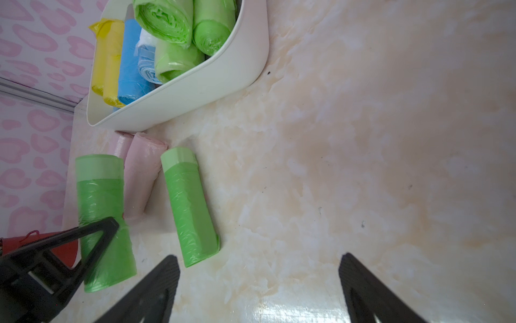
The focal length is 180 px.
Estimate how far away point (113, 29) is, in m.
0.311
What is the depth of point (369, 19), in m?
0.188
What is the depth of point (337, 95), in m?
0.194
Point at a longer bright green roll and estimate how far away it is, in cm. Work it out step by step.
Pixel: (165, 17)
Opposite edges: (139, 24), (192, 24)
Apparent span = 192 - 139 = 53 px
Actual span ≈ 5.2 cm
Distance from the camera = focal length · actual span / apparent span = 180 · 5.2 / 53 = 17.7 cm
